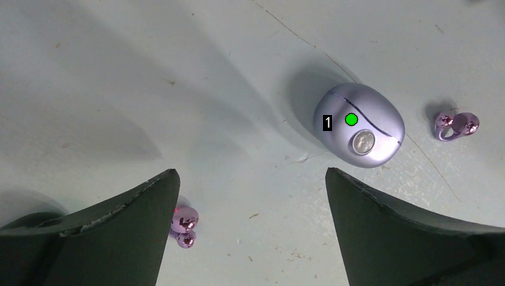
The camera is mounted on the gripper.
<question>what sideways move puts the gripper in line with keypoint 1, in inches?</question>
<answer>2.3 right</answer>
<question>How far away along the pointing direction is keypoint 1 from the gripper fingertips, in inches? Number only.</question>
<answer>1.1</answer>
